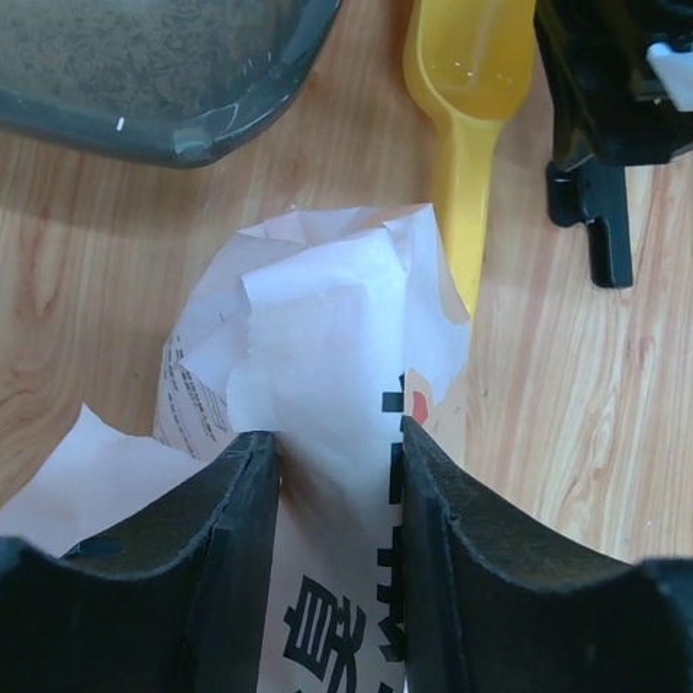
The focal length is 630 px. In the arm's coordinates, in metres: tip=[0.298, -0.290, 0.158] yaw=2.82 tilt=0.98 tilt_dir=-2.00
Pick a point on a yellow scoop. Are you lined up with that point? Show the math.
Yellow scoop: at (467, 70)
Where the gripper would land if lowered vertically: (334, 425)
Error right in the picture ≈ 0.077 m
Error up in the picture ≈ 0.155 m
Picture right, in the arm's axes = (cos(yaw), sin(yaw)) = (cos(2.82), sin(2.82)) = (-0.949, 0.316)
Picture up, in the arm's axes = (-sin(yaw), cos(yaw)) = (-0.316, -0.949)
Move = error right · picture right + error up · picture up = 0.077 · (-0.949, 0.316) + 0.155 · (-0.316, -0.949) = (-0.122, -0.123) m
New position = tip + move = (0.298, -0.290) + (-0.122, -0.123) = (0.176, -0.413) m
Length of the move = √((-0.122)² + (-0.123)²) = 0.173 m
Lined up (within 0.02 m)? 0.173 ≥ 0.02, so no
